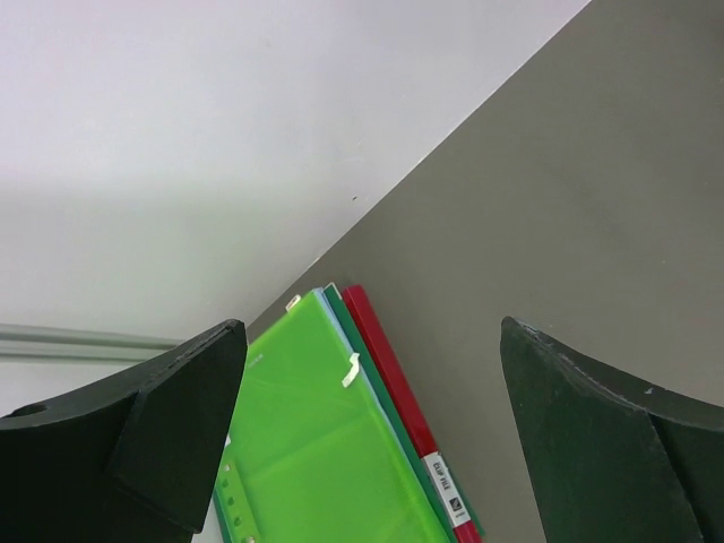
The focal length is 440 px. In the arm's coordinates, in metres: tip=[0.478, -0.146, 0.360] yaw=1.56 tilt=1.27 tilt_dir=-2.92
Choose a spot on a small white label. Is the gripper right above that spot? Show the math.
Small white label: at (438, 472)
Spot straight below the gripper: (588, 386)
Offset right in the image ≈ -0.154 m
Offset up in the image ≈ -0.082 m
Image right, in the arm's axes = (cos(yaw), sin(yaw)) = (cos(1.56), sin(1.56)) = (0.011, 1.000)
Image up, in the arm's axes = (-sin(yaw), cos(yaw)) = (-1.000, 0.011)
Move = offset right × image right + offset up × image up = -0.154 × (0.011, 1.000) + (-0.082) × (-1.000, 0.011) = (0.080, -0.155) m
New position = tip + move = (0.478, -0.146) + (0.080, -0.155) = (0.558, -0.301) m
Distance to move = √(0.080² + (-0.155)²) = 0.174 m
Lined up (within 0.02 m)? 0.174 ≥ 0.02, so no
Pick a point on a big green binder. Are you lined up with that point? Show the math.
Big green binder: at (315, 468)
Spot straight below the gripper: (588, 386)
Offset right in the image ≈ -0.275 m
Offset up in the image ≈ -0.082 m
Image right, in the arm's axes = (cos(yaw), sin(yaw)) = (cos(1.56), sin(1.56)) = (0.011, 1.000)
Image up, in the arm's axes = (-sin(yaw), cos(yaw)) = (-1.000, 0.011)
Move = offset right × image right + offset up × image up = -0.275 × (0.011, 1.000) + (-0.082) × (-1.000, 0.011) = (0.079, -0.276) m
New position = tip + move = (0.478, -0.146) + (0.079, -0.276) = (0.557, -0.422) m
Distance to move = √(0.079² + (-0.276)²) = 0.287 m
Lined up (within 0.02 m)? 0.287 ≥ 0.02, so no
